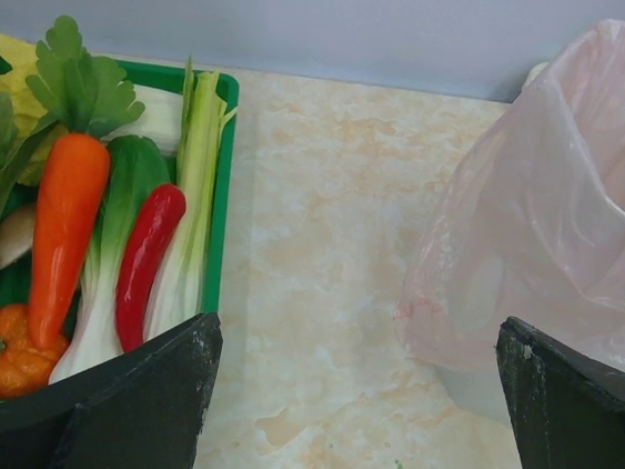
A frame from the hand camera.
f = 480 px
To set a cup down right next to the green vegetable tray @ (8, 282), which side of the image should it go on, right or left?

Left

Which way should I slide the picture under the crop box to centre the orange carrot @ (77, 169), left or right?

Right

